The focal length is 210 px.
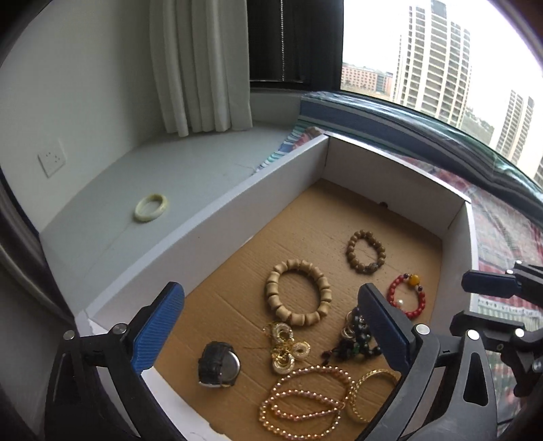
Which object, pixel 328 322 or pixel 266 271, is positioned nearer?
pixel 328 322

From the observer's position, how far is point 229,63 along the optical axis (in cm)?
48.9

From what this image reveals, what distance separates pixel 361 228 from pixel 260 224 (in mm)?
166

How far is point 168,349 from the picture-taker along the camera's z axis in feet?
0.638

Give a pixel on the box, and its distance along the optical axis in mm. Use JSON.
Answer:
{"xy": [210, 224], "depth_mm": 225}

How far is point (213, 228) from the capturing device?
0.233 m

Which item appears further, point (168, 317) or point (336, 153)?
point (336, 153)

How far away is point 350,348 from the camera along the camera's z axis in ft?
0.626

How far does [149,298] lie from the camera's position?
0.632 feet

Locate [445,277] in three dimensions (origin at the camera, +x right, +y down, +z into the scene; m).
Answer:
(0.269, 0.081, 0.228)

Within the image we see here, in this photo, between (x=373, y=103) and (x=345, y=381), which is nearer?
(x=345, y=381)

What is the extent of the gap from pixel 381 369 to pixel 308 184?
33.1 cm

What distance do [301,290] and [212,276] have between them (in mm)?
117

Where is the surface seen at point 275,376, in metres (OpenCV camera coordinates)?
(0.006, 0.161, 0.179)

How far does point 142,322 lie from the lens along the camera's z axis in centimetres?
6.9

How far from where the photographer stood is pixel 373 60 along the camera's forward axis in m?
0.492

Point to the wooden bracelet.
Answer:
[298, 292]

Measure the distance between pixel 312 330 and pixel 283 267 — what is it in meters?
0.090

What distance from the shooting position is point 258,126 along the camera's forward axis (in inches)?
26.08
